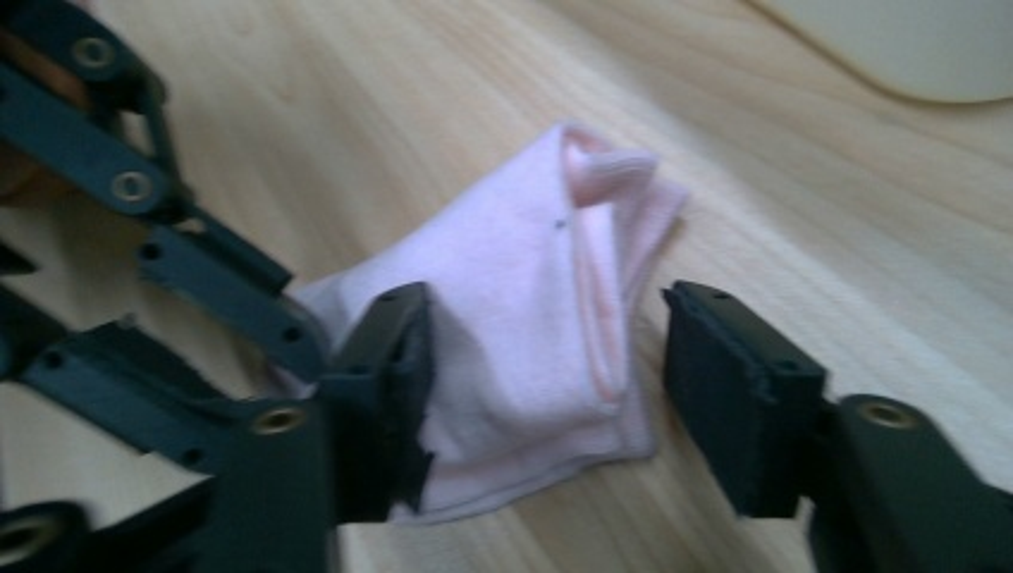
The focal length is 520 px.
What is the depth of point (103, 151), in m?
0.090
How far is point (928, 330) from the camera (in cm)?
10.0
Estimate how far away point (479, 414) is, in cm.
8.1
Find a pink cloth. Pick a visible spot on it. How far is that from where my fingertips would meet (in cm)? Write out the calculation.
Where the fingertips would meet: pixel (546, 316), depth ≈ 11.2 cm
Pink cloth: pixel (533, 256), depth ≈ 8.1 cm
Ahead = object depth − fingertip depth = 8.1 − 11.2 = -3.1 cm
Right of the fingertips ≈ -0.4 cm
Down from the fingertips ≈ -1.1 cm
Distance = √(ahead² + right² + down²) = √((-3.1)² + (-0.4)² + (-1.1)²) = 3.3 cm
